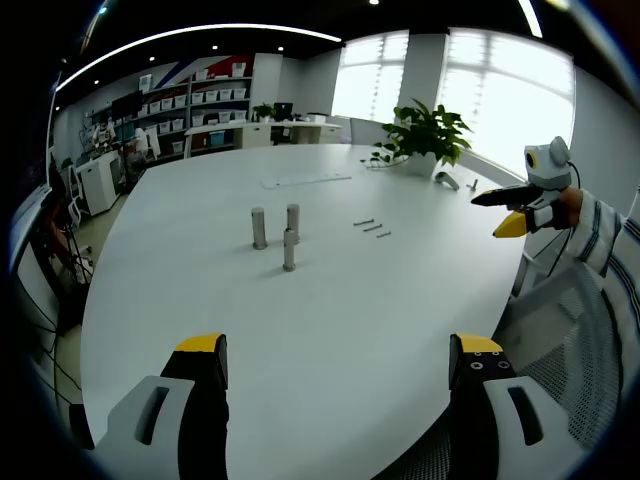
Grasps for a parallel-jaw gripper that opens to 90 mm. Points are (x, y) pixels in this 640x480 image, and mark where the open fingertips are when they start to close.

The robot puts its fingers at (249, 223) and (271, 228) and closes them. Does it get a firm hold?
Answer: Yes

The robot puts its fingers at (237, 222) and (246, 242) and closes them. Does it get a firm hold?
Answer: No

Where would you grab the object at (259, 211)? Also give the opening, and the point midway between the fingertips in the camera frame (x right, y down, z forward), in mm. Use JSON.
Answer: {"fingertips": [[243, 227], [273, 229]], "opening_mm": 48, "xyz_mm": [-115, -24, 306]}

